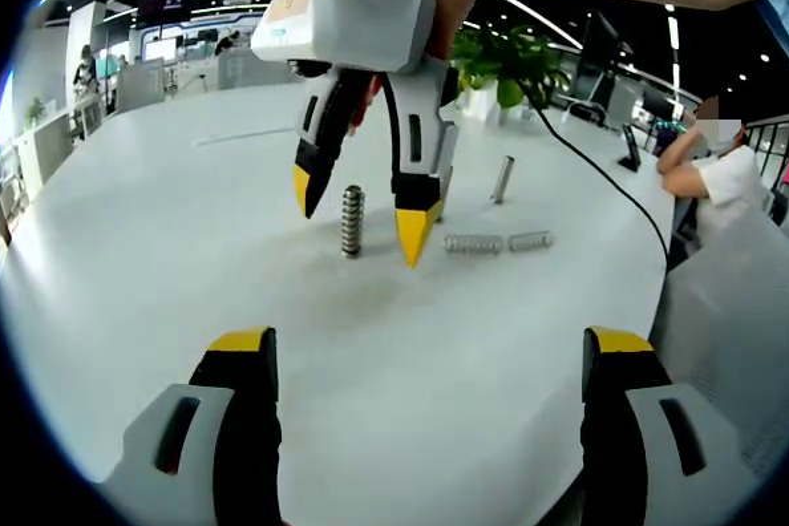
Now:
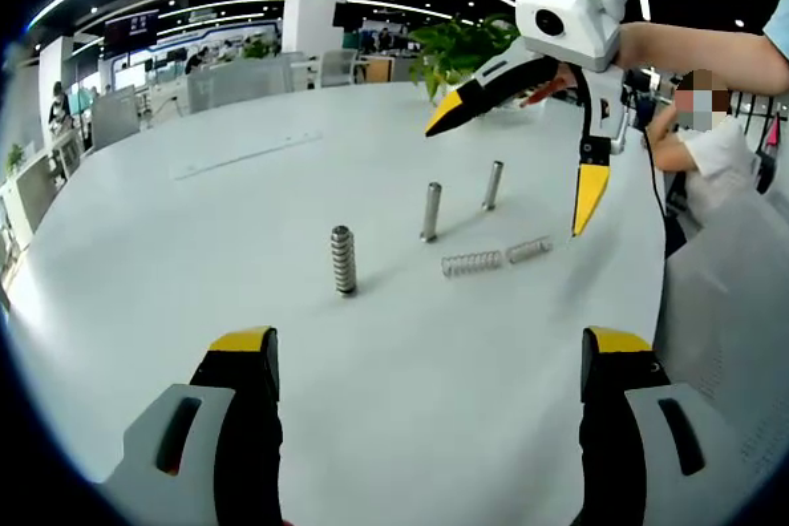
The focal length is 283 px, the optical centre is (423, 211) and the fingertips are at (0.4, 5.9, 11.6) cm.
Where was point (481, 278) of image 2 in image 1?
[482, 260]
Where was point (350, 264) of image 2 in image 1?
[357, 225]
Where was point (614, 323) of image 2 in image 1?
[614, 323]
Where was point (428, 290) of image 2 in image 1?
[429, 262]
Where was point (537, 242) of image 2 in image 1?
[539, 235]
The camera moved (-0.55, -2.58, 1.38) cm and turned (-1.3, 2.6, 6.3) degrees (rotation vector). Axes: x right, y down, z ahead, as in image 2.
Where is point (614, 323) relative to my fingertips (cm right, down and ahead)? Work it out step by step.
Match in image 1: (614, 323)
Lens distortion: too large to triangulate
Depth by eye ≈ 18.7 cm
Right of the camera ≈ 16.3 cm
Down from the camera ≈ 9.6 cm
Offset = (right, down, depth) - fingertips = (16.3, 9.6, 18.7) - (0.4, 5.9, 11.6) = (15.9, 3.7, 7.1) cm
Between the fingers? no
